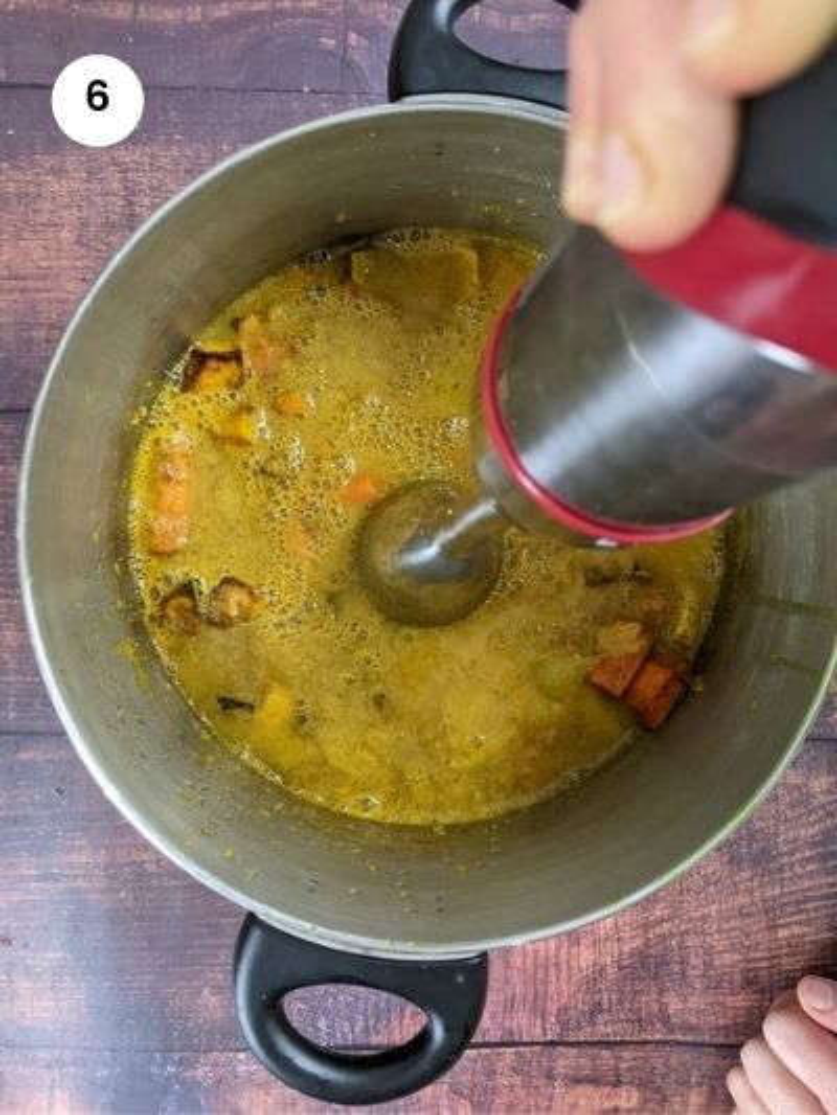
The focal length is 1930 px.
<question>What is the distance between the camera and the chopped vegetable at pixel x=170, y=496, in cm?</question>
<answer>It's roughly 68.0 centimetres from the lens.</answer>
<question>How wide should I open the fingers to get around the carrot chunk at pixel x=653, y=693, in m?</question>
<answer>0.018 metres or so.</answer>
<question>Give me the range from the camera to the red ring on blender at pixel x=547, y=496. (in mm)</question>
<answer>Estimated at 470 millimetres.</answer>
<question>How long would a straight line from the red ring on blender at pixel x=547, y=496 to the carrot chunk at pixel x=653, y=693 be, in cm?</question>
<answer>I get 23.2 centimetres.</answer>
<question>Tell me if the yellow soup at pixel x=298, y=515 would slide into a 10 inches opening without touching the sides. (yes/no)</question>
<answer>Yes.</answer>
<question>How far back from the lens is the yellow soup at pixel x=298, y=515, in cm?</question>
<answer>Its depth is about 68.1 centimetres.</answer>
